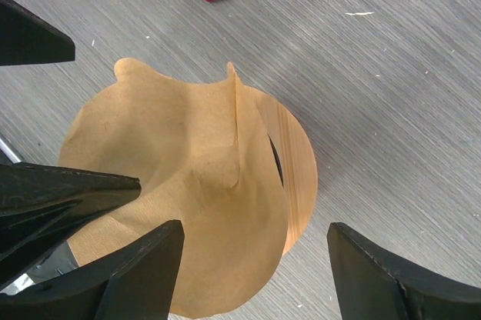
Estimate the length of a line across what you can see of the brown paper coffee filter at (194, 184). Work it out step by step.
True span ≈ 13.2 cm
Endpoints: (74, 121), (296, 238)
Span in the image = √((296 − 74)² + (238 − 121)²) = 251 px
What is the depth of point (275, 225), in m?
0.136
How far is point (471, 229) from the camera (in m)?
0.304
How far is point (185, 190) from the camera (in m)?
0.177
